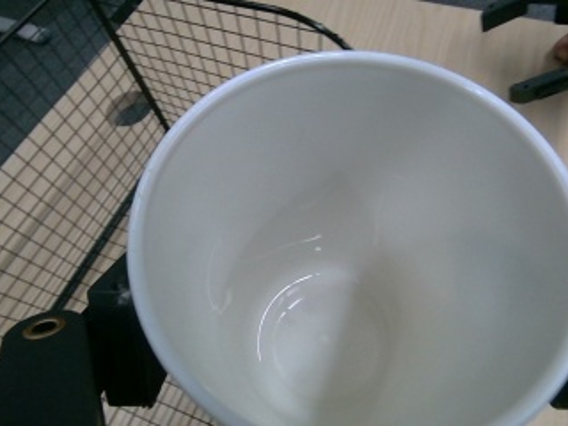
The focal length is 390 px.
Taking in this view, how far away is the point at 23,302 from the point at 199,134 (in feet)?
1.078

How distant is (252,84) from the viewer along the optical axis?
6.4 cm

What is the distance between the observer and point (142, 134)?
39.4cm

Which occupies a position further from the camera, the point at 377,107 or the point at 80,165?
the point at 80,165

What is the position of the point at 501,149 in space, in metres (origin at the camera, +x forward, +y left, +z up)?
(0.062, -0.036, 0.010)

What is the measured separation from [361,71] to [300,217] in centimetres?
4.3

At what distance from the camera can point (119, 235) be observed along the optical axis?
338 mm

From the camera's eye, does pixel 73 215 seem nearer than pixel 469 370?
No

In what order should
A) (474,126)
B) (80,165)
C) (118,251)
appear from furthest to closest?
(80,165) > (118,251) > (474,126)

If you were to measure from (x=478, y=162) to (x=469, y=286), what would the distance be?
0.088ft

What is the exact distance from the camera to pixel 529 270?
0.061m

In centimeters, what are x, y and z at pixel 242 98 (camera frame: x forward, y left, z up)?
(6.5, 0.7, 1.9)

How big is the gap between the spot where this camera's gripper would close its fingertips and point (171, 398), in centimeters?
22.0

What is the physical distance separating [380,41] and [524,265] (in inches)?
16.32

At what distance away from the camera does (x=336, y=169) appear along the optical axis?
89 millimetres

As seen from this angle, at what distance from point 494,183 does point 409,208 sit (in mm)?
25

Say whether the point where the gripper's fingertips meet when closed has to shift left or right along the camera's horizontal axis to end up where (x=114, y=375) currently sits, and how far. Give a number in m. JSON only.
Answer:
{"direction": "left", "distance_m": 0.045}

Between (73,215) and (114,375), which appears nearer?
(114,375)

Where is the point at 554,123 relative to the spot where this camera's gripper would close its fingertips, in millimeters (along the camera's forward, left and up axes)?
(233, -238, 91)

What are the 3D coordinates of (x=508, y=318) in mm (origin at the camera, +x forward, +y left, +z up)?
(63, -38, -18)

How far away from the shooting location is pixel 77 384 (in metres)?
0.052

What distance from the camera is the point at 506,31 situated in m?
0.408

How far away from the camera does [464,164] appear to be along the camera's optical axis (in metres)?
0.071

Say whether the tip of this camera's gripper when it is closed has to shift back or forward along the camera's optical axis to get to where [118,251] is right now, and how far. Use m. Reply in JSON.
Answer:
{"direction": "forward", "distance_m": 0.217}

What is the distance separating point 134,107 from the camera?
16.25 inches

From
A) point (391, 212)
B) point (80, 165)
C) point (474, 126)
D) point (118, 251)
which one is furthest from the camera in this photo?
point (80, 165)

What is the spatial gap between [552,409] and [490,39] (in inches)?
14.09
